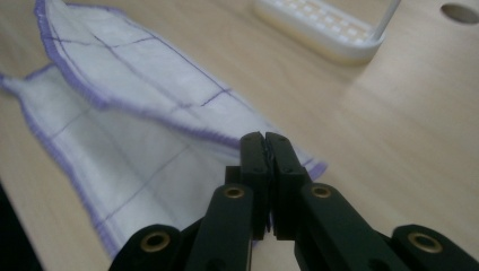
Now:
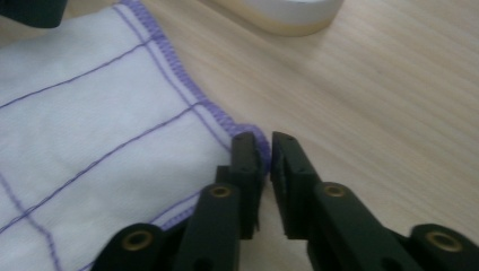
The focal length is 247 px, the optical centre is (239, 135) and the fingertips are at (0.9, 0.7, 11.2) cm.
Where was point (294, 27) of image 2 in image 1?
[350, 60]
